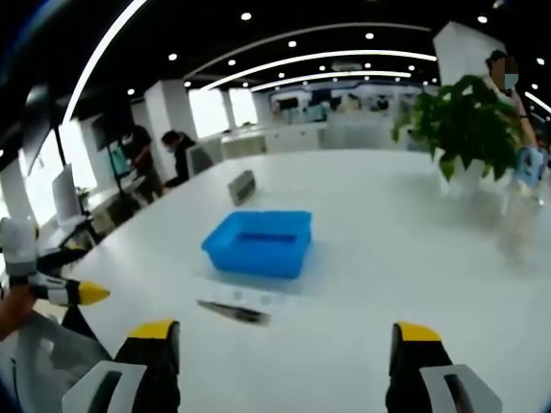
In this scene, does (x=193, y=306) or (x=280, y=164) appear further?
(x=280, y=164)

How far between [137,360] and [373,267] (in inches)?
12.15

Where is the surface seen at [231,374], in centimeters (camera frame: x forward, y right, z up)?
(16.7, -5.2, -18.5)

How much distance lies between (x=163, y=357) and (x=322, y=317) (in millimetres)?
209

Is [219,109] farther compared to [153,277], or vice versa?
[219,109]

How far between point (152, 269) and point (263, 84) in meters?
6.330

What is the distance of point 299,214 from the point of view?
0.366m

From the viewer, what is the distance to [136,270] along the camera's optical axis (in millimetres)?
379

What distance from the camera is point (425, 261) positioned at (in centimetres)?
25.3

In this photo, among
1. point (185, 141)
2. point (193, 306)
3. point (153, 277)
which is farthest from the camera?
point (185, 141)

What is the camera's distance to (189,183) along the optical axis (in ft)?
3.198

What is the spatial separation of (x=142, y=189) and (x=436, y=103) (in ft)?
8.862

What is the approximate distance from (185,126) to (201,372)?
4.421m

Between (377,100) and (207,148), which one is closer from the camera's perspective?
(207,148)

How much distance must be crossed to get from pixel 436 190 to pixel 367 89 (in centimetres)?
545.8

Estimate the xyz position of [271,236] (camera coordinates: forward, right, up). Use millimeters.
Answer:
(401, -8, -60)

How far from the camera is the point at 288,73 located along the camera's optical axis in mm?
5109

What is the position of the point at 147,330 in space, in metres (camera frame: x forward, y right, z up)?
(0.072, -0.065, -0.060)

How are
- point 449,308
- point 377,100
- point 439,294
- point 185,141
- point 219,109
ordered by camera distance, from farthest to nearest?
1. point 219,109
2. point 377,100
3. point 185,141
4. point 439,294
5. point 449,308

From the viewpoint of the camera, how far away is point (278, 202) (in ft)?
1.812

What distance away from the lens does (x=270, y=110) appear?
5585mm

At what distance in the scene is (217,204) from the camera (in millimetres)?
632

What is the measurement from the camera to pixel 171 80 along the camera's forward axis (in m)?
3.142
